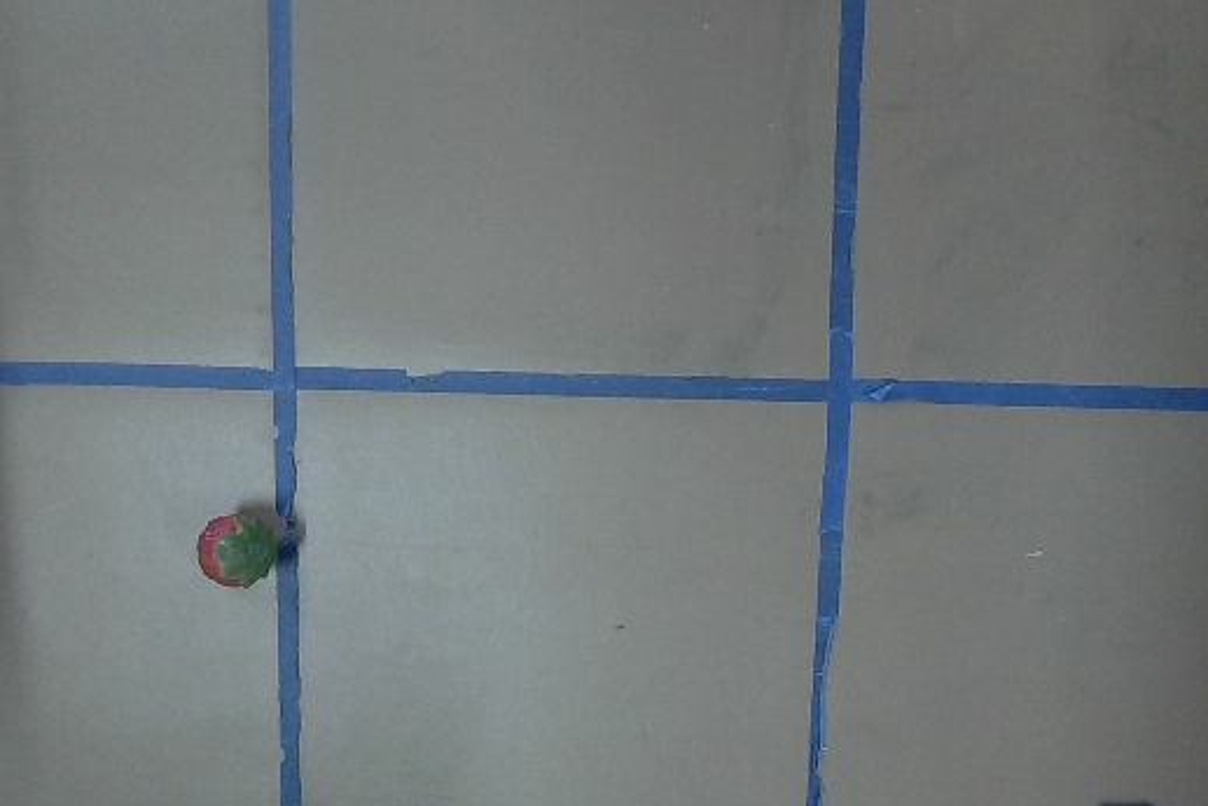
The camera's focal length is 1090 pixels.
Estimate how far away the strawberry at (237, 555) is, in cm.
46.7
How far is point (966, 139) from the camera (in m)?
0.45
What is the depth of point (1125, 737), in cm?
48.2
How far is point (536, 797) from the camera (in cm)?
49.6
